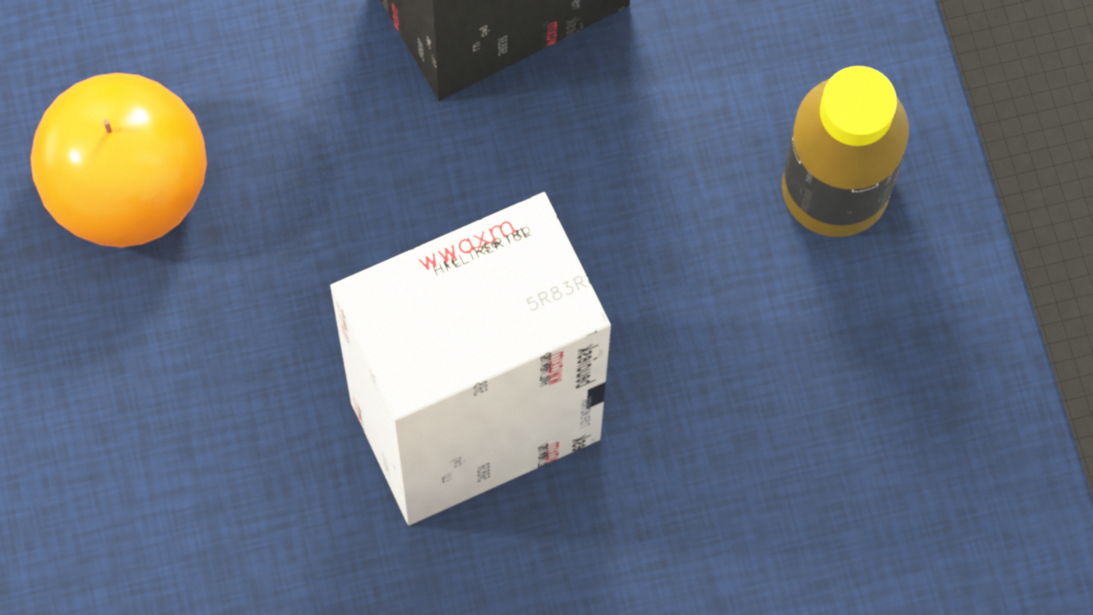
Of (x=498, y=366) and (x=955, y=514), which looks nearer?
(x=498, y=366)

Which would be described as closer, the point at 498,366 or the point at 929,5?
the point at 498,366

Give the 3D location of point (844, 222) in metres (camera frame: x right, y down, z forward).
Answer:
(0.129, -0.037, 1.349)

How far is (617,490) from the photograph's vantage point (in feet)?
4.36

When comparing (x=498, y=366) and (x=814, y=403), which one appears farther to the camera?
(x=814, y=403)

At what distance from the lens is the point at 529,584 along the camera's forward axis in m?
1.32

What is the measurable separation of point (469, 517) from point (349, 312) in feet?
0.56

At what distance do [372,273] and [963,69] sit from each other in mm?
1113

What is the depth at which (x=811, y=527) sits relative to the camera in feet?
4.35

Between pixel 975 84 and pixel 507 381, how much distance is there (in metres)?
1.10

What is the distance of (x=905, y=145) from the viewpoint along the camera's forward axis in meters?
1.31

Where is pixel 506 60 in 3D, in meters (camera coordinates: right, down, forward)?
(-0.018, -0.110, 1.382)

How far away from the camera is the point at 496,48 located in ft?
4.48

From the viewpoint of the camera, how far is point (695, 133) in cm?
138.2

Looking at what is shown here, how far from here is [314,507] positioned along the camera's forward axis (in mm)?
1326

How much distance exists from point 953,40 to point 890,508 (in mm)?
962

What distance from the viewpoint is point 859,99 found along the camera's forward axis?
128.0 cm
